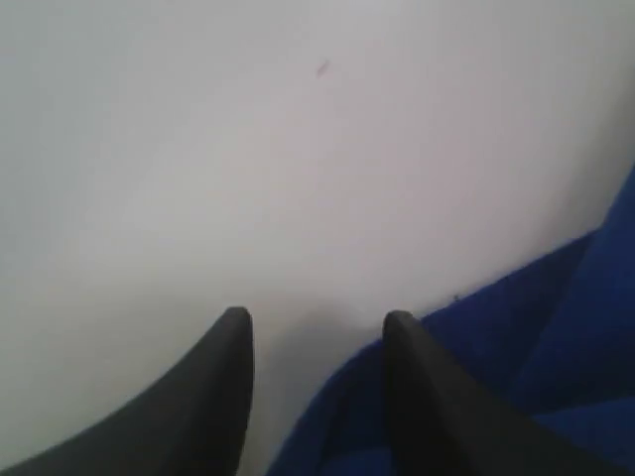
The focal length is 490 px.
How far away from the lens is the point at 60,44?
16.8cm

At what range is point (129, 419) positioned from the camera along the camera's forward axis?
0.071m

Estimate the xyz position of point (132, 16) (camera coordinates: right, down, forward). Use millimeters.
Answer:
(-63, -69, 168)

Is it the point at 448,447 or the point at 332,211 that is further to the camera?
the point at 332,211

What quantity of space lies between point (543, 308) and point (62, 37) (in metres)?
0.174

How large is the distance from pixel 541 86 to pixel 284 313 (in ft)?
0.337

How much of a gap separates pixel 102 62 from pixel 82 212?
0.170 feet

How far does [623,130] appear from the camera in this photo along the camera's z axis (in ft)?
0.472

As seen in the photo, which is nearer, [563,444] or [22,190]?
[563,444]

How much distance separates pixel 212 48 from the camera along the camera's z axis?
6.40 inches

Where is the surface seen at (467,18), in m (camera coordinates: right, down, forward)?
(0.048, -0.064, 0.158)

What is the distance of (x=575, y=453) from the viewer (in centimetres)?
6.4

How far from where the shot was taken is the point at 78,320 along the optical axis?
0.465 feet

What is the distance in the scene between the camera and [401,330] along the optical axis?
0.338 feet

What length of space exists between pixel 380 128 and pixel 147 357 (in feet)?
0.312

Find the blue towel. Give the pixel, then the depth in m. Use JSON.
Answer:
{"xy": [516, 368], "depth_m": 0.127}

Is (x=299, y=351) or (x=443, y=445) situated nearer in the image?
(x=443, y=445)

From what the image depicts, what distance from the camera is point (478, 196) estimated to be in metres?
0.142
